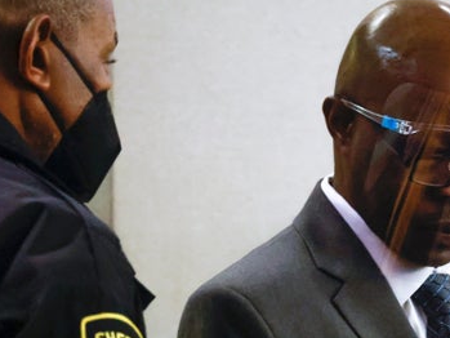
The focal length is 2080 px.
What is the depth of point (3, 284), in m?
1.52
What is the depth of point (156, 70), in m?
2.35
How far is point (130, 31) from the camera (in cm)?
234.0
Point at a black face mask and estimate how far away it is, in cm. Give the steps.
Pixel: (84, 141)
Endpoints: (54, 35), (85, 201)
Apparent size = √((85 - 54)² + (201 - 35)²) = 169 px
Real size ≈ 14.0 cm
Depth = focal length · real size / apparent size = 2080 · 14.0 / 169 = 172.3 cm
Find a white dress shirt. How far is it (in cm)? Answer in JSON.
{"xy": [417, 319], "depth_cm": 180.6}
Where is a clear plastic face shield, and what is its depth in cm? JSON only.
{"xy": [442, 177], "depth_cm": 173.4}
